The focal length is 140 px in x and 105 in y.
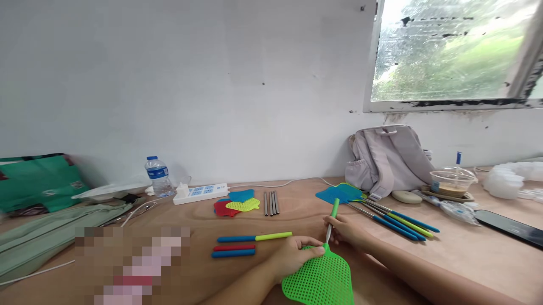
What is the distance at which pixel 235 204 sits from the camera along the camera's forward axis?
1.608 feet

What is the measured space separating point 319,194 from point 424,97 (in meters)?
0.893

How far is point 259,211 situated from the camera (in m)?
0.453

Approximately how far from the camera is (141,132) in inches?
24.50

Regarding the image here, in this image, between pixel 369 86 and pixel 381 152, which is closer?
pixel 381 152

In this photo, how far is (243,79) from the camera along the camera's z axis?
561 mm

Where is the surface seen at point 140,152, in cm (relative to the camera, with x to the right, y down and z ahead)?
(-65.2, -0.8, 65.6)

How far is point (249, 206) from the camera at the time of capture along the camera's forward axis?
47.6 cm

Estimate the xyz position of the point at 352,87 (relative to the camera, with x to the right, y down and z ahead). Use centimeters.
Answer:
(35.4, -40.7, 62.5)

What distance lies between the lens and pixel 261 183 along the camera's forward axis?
2.195 ft

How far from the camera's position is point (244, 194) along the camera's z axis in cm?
56.8

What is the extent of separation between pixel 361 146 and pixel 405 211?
0.326m

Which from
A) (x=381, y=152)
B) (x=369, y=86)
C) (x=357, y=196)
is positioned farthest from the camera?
(x=369, y=86)

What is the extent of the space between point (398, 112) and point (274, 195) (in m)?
0.817

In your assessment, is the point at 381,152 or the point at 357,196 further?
the point at 381,152

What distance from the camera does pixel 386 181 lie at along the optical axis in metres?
0.491

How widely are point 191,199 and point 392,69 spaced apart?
8.676m

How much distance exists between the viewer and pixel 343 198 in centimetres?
50.2

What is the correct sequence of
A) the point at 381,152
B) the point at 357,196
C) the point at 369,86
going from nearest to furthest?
the point at 357,196
the point at 381,152
the point at 369,86

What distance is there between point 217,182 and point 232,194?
15.0 cm

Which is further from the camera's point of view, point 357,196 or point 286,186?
point 286,186

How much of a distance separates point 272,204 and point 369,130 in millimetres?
599

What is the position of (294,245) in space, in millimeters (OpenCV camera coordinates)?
(38, 243, 271)
